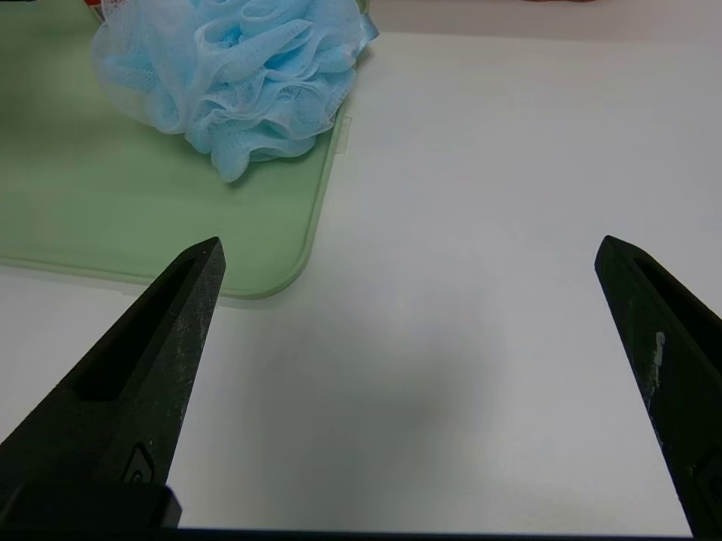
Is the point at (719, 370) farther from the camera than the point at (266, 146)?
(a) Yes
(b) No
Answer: b
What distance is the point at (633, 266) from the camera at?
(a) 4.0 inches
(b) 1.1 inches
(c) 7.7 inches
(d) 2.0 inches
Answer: a
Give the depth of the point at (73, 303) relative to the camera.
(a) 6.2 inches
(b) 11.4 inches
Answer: b
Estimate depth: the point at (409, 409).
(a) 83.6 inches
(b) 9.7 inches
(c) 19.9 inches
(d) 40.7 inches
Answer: b
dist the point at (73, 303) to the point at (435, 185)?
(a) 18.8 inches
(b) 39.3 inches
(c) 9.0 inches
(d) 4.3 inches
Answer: c
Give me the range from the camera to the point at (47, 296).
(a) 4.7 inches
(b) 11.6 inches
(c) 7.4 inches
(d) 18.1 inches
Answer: b
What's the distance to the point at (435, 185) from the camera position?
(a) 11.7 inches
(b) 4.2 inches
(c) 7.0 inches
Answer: a
